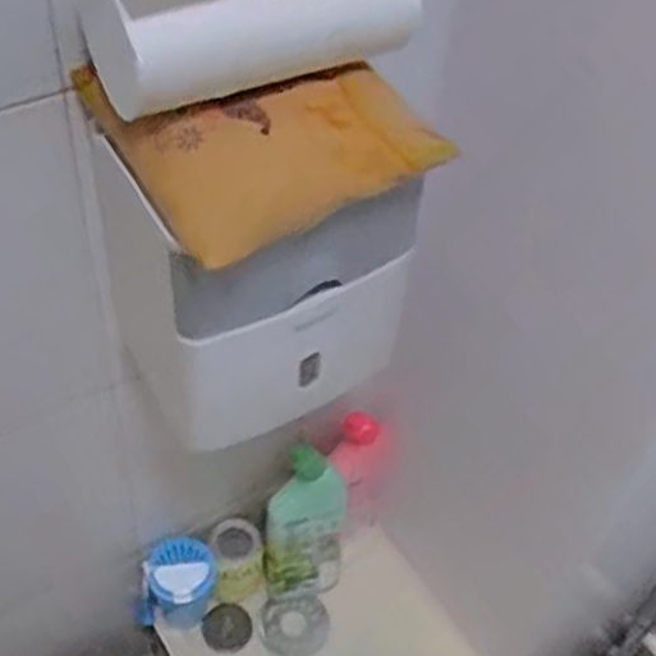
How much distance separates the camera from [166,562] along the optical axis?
39.67 inches

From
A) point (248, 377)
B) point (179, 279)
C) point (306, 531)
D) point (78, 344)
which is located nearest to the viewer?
point (179, 279)

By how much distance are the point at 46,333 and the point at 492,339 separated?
0.49 meters

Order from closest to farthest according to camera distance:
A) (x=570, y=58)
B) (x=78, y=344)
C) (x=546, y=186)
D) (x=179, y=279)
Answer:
(x=179, y=279), (x=78, y=344), (x=570, y=58), (x=546, y=186)

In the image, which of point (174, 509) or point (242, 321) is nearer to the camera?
point (242, 321)

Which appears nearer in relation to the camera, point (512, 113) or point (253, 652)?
point (512, 113)

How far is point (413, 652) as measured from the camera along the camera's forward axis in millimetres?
1063

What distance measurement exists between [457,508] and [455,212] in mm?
354

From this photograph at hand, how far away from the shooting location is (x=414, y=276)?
3.072 feet

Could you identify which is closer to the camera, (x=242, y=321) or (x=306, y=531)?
(x=242, y=321)

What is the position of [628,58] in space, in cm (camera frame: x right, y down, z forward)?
(26.8, -24.1, 82.1)

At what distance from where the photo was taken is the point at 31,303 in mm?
632

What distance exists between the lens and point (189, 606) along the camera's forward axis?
1.01 meters

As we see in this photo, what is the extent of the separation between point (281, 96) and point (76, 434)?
381 mm

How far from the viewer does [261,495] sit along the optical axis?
3.437 feet

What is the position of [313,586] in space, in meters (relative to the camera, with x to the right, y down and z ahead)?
(-0.016, 0.293, 1.067)

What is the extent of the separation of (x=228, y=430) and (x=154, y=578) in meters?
0.39

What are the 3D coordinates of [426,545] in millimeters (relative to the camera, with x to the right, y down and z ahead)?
(112, 247, 1067)

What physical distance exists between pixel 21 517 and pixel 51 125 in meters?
0.41

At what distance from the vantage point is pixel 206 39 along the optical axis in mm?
479

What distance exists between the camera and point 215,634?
109.4cm

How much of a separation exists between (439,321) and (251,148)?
48.4 centimetres

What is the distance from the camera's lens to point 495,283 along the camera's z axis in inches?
37.43
